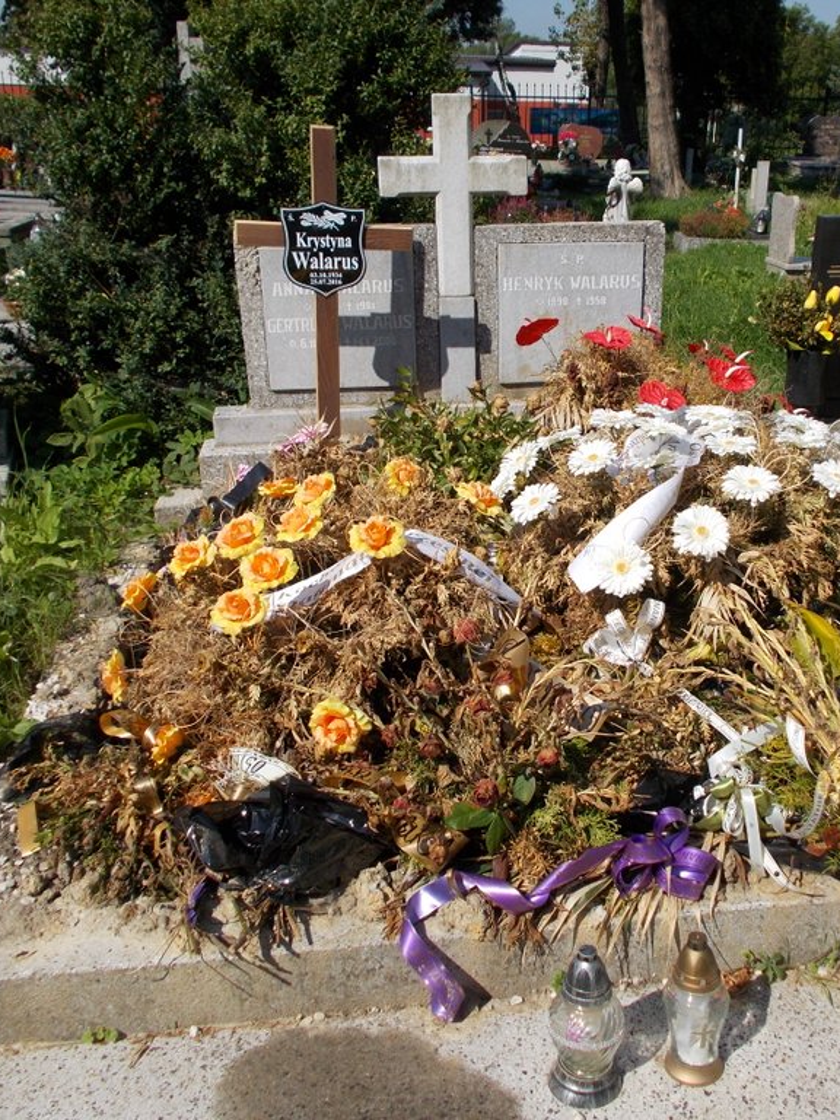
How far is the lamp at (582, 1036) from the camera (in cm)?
172.3
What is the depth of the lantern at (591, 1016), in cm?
172.3
